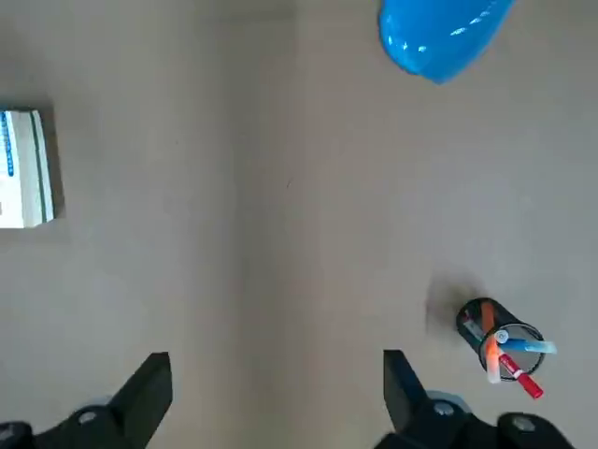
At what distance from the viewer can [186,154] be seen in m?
0.553

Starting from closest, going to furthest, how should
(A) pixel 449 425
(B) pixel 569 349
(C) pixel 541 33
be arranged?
(A) pixel 449 425, (C) pixel 541 33, (B) pixel 569 349

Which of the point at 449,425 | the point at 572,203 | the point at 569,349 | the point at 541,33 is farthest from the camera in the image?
the point at 569,349

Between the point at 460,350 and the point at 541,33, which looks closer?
the point at 541,33

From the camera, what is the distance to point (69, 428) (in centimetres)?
9.1

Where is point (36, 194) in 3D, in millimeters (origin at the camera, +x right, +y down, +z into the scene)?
(-403, -49, 549)

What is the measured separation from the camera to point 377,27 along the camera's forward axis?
50.7 centimetres

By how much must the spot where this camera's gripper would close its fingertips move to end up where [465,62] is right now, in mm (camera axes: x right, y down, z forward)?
(129, -174, 105)

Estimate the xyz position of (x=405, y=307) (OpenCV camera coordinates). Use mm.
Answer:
(171, 132, 589)

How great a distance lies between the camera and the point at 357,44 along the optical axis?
1.681 feet

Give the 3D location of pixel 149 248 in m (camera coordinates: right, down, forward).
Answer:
(-0.245, 0.036, 0.585)

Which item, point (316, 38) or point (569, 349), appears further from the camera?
point (569, 349)

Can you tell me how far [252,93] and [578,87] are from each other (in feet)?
1.532

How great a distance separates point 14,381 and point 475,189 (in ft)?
2.796

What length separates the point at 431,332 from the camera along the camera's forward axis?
0.596m

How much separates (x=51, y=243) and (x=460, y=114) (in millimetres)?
674

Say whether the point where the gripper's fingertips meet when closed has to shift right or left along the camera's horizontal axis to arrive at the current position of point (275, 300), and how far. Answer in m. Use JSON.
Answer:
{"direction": "left", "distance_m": 0.033}

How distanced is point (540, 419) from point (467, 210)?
509mm

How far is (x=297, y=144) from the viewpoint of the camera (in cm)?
54.3

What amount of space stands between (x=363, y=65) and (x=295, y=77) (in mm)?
98

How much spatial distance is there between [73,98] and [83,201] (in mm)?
157

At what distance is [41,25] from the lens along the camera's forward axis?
525mm

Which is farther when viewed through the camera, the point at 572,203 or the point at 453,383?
the point at 453,383

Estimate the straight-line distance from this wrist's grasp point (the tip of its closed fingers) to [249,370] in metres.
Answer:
0.512

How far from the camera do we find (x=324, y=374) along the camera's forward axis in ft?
2.026

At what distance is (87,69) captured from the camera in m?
0.534

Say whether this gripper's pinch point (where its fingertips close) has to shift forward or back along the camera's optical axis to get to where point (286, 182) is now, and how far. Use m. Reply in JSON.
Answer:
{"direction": "forward", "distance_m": 0.400}
